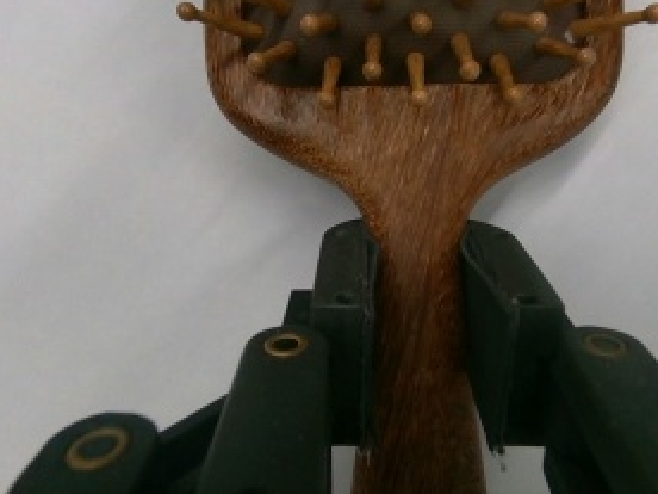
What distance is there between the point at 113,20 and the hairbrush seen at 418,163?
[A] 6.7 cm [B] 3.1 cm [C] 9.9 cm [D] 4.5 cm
C
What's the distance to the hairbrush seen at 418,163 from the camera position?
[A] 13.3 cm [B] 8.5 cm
B
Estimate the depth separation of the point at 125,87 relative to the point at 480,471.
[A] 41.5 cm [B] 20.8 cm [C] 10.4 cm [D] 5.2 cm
D
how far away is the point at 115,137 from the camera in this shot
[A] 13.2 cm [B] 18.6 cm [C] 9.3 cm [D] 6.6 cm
A
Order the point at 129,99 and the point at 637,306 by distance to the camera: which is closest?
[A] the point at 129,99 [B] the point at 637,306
B
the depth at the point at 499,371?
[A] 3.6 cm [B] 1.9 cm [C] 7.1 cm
C
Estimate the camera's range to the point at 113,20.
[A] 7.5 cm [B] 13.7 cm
B
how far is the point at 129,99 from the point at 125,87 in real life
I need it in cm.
0.4 cm.
